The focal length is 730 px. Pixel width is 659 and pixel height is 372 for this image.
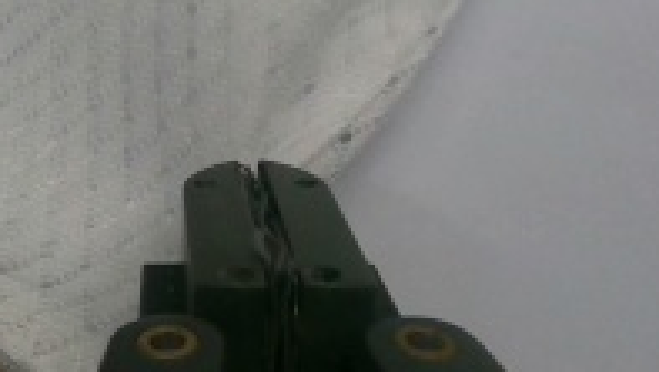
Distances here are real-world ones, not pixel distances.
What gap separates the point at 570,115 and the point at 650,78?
1.9cm

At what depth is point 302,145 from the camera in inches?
4.17

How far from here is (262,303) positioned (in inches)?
3.03

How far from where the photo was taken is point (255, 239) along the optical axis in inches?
3.34

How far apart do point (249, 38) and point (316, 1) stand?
22 mm

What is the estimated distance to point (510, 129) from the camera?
0.440ft

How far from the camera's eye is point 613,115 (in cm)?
14.1

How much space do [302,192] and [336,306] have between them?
20 millimetres

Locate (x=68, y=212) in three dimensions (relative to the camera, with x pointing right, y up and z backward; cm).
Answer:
(-3.6, -0.4, -9.7)

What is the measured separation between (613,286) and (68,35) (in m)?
0.10

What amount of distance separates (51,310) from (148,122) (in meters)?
0.03

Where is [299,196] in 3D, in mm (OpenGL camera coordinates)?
(-4, -1, -92)

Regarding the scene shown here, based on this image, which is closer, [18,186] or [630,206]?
[18,186]

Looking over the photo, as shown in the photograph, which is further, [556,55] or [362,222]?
[556,55]

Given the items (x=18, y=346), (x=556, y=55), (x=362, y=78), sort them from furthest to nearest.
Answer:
(x=556, y=55)
(x=362, y=78)
(x=18, y=346)

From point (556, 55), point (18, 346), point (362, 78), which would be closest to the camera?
point (18, 346)

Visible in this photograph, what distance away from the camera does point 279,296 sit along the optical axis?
80 mm

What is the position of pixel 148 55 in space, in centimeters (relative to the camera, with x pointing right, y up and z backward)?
(-2.8, 2.1, -11.2)

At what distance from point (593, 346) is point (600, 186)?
0.03 meters

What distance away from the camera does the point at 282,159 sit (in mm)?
104

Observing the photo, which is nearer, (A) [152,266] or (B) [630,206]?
(A) [152,266]

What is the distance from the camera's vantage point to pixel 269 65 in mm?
116

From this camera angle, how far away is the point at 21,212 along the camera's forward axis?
0.10 metres
